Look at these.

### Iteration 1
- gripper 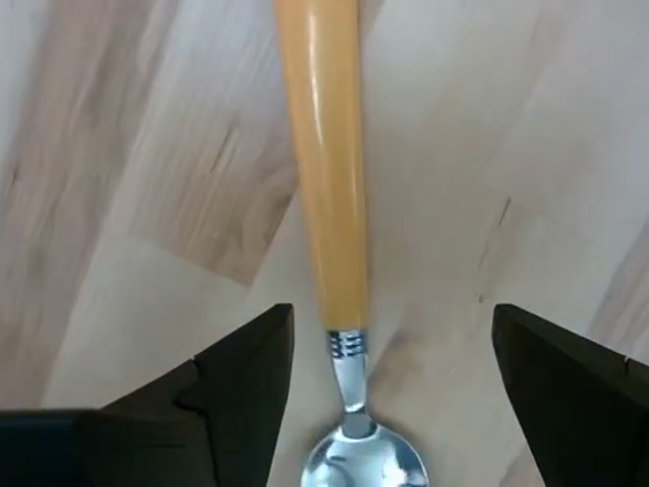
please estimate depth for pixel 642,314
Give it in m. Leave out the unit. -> 0.124
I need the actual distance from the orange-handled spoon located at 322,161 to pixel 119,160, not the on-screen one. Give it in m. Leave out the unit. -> 0.055
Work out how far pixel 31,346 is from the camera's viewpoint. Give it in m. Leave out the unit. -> 0.135

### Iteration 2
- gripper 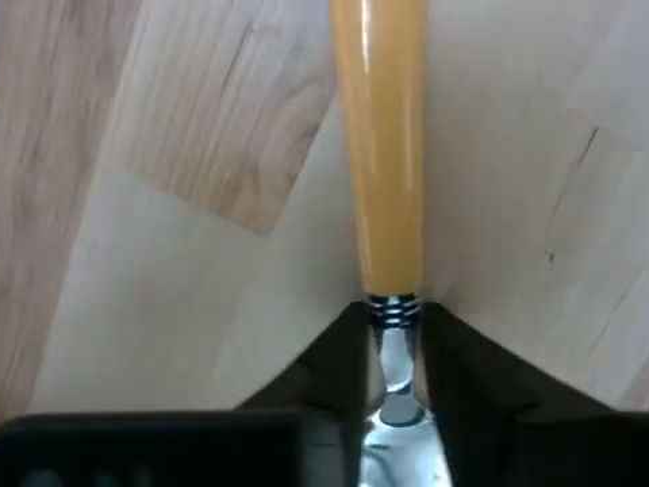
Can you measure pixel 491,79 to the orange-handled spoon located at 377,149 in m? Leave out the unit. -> 0.028
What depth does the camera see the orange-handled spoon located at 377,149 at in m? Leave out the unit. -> 0.086
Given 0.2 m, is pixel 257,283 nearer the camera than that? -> yes
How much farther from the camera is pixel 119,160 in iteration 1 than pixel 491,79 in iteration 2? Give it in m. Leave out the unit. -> 0.032

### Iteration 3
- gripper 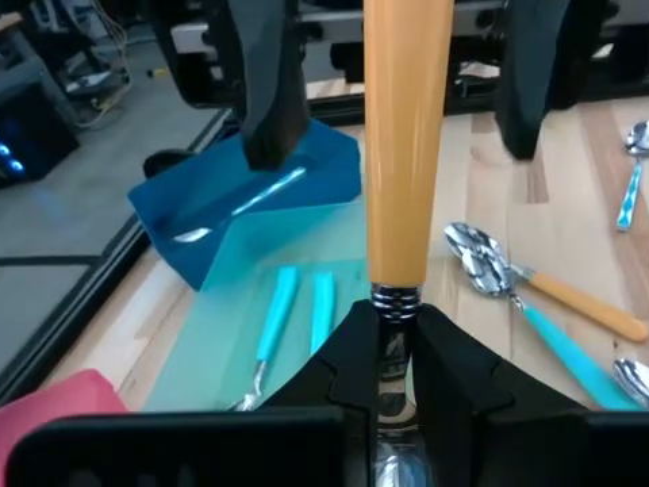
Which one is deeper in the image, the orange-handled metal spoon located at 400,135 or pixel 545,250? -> pixel 545,250
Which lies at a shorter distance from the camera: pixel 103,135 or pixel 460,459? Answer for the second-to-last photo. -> pixel 460,459
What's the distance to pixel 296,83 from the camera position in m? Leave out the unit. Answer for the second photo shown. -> 0.093

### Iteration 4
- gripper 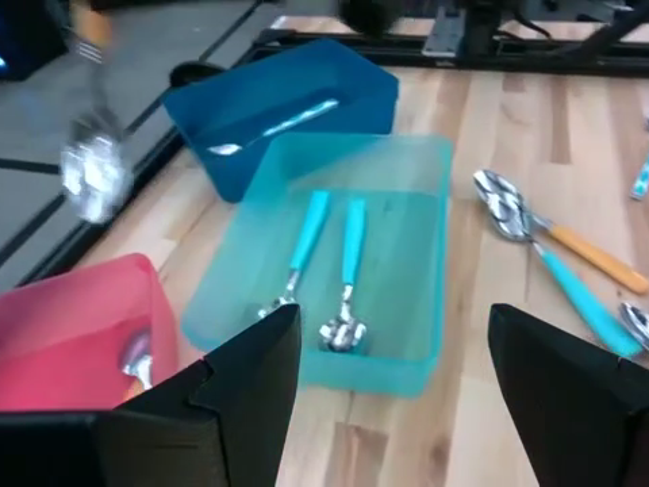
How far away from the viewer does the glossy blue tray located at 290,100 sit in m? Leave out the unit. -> 0.647
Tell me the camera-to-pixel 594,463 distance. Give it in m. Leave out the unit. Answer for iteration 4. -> 0.064
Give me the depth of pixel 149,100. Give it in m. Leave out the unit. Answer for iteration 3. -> 3.648
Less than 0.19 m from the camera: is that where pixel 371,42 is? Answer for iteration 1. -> yes
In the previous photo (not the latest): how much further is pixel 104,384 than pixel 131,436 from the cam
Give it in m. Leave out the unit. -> 0.319
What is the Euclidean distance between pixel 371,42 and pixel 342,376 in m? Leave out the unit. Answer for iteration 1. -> 0.092
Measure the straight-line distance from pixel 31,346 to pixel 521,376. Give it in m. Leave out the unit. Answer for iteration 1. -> 0.136
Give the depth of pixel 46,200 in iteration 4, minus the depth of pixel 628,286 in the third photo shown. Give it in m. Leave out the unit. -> 1.631
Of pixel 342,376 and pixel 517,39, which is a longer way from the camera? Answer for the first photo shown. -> pixel 342,376
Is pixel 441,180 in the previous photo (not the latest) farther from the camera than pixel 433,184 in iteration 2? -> yes
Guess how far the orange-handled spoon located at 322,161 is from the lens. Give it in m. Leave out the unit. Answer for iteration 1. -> 0.110
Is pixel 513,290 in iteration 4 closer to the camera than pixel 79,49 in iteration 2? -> no
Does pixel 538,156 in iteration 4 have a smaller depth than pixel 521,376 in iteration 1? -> no
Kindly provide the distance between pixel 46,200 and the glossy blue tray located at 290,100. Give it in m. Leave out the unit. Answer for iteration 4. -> 1.765
